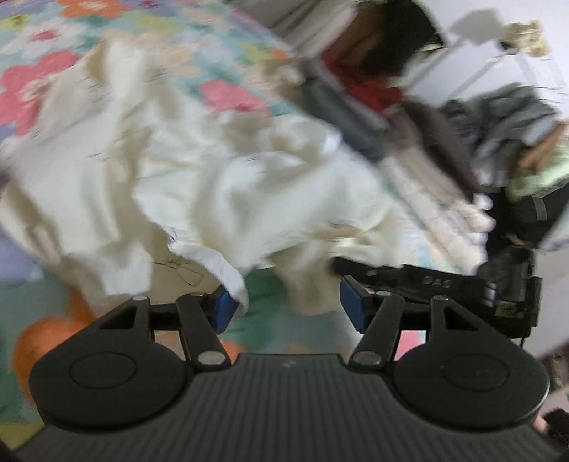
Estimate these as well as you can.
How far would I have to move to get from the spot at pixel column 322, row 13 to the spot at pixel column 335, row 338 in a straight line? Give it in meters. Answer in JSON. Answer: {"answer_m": 1.182}
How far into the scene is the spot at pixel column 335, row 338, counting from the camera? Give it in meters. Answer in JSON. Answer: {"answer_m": 0.237}
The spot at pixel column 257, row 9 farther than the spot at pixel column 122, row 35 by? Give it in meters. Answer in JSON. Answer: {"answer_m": 0.851}
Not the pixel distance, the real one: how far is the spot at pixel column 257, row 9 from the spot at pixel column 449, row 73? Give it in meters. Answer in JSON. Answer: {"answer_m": 1.142}
